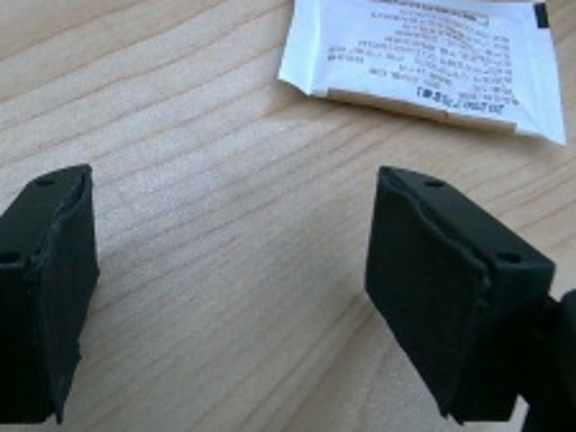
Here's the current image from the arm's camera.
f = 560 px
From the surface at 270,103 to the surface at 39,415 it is 86 millimetres.
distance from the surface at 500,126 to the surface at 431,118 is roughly 15 millimetres
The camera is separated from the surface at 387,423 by 101 millimetres.
